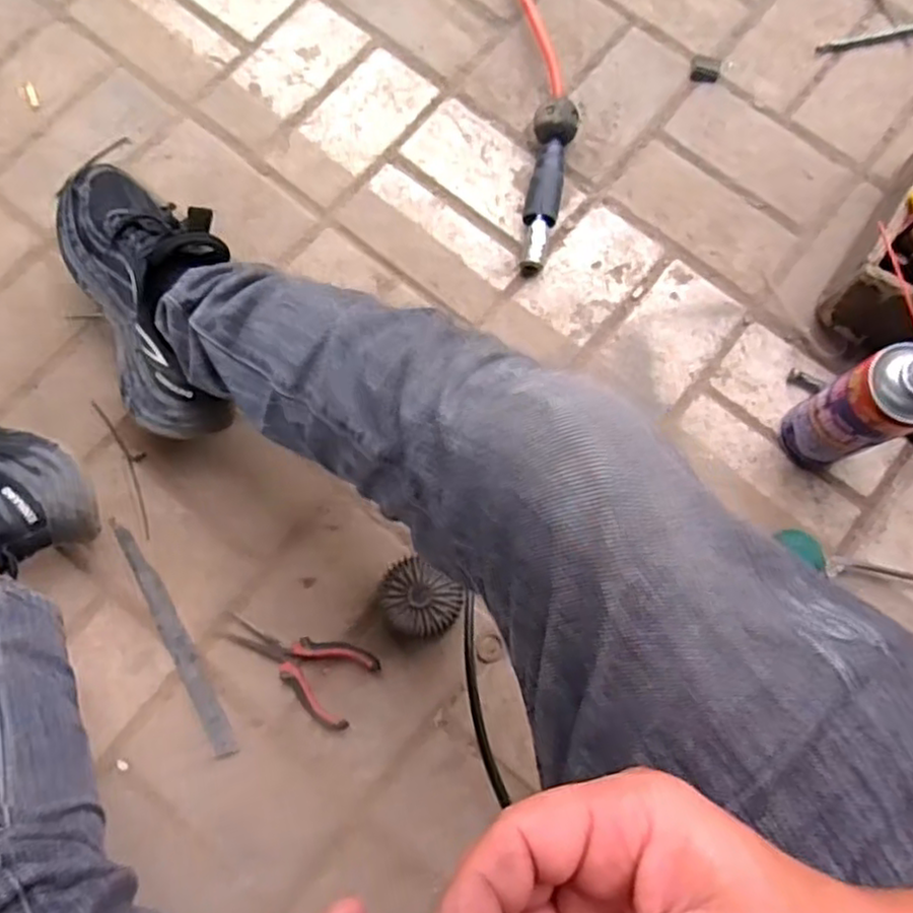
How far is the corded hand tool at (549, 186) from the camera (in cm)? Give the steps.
Edges: (557, 97), (536, 274)
True size across the view ≈ 17.8 cm
Apparent size = sqrt((557 - 536)^2 + (274 - 97)^2) = 178 px
Focal length ≈ 710 px
Depth = focal length * true size / apparent size = 710 * 17.8 / 178 = 71.0 cm
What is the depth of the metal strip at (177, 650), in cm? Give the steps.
Edges: (122, 525), (229, 756)
True size across the view ≈ 22.7 cm
Apparent size = sqrt((229 - 122)^2 + (756 - 525)^2) = 255 px
Depth = focal length * true size / apparent size = 710 * 22.7 / 255 = 63.2 cm
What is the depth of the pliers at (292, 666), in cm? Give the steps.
Edges: (231, 615), (349, 726)
True size across the view ≈ 13.9 cm
Apparent size = sqrt((349 - 231)^2 + (726 - 615)^2) = 162 px
Depth = focal length * true size / apparent size = 710 * 13.9 / 162 = 60.9 cm
